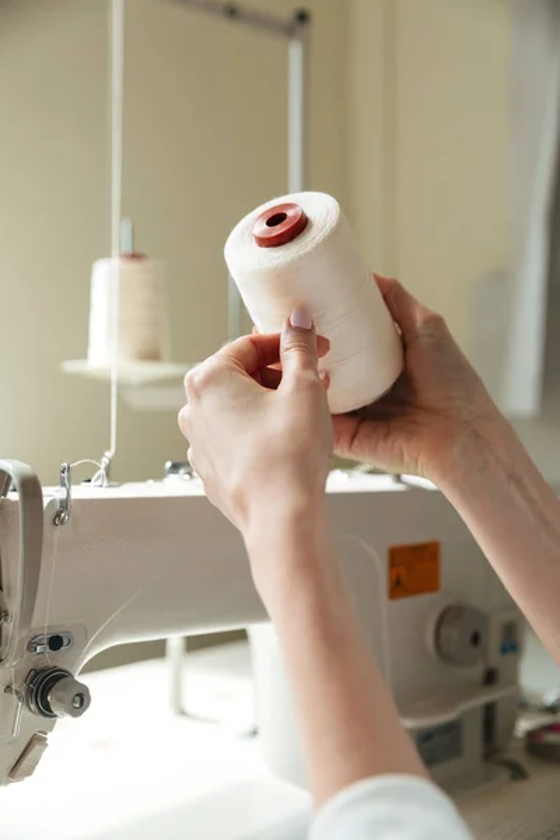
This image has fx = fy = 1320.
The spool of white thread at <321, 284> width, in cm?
roughly 6.3 cm

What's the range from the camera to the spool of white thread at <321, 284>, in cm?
roughly 67.5 cm

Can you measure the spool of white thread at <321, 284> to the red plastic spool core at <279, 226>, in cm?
roughly 3.7 cm

